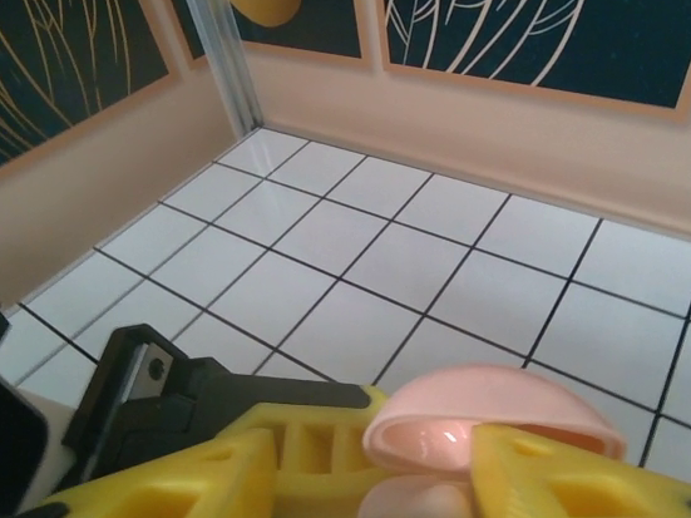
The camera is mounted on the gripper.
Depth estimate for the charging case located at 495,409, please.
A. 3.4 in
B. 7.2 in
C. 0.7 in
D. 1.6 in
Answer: A
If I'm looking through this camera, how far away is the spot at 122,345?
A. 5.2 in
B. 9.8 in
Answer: A
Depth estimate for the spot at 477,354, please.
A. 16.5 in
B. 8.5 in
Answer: A
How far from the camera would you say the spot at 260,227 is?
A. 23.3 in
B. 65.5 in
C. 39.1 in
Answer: A
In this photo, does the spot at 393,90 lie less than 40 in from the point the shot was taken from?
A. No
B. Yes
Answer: B
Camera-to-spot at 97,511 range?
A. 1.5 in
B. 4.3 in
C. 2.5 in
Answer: C
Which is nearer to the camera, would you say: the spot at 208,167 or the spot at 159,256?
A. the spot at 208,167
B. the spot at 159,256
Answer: B
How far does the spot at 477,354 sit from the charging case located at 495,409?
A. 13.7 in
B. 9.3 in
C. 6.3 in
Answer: A
